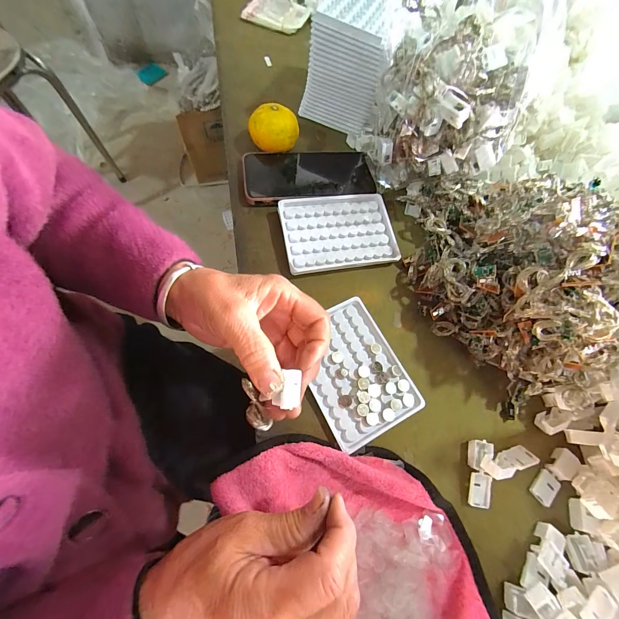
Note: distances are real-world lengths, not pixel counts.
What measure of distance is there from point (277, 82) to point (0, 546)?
1.967ft

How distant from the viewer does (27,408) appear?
0.213m

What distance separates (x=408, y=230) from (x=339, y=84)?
211mm

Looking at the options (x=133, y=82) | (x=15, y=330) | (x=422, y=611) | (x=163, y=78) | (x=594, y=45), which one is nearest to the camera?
(x=15, y=330)

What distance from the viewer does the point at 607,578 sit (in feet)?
0.748

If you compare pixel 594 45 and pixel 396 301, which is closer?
pixel 396 301

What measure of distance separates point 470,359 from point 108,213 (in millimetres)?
374

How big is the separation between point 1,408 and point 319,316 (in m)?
0.224

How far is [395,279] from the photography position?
0.351 metres

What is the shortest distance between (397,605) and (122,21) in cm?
198.5

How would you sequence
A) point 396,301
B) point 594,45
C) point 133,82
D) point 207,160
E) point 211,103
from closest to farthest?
point 396,301, point 594,45, point 211,103, point 207,160, point 133,82

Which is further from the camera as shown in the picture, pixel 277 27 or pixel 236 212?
pixel 277 27

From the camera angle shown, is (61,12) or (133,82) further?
(133,82)

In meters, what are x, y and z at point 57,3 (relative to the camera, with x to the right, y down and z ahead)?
(-0.897, -1.087, 1.070)

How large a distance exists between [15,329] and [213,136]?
112.4cm

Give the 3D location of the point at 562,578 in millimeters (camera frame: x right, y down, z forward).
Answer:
(202, 216, 241)

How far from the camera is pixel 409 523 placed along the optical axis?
254mm

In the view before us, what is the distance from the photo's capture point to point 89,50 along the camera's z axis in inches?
46.39

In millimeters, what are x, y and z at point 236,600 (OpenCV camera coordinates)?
(-38, 150, 155)

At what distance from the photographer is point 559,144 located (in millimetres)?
401

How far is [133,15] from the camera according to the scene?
4.072ft

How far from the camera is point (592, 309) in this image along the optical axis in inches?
9.24

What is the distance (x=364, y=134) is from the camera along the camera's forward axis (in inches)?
16.73
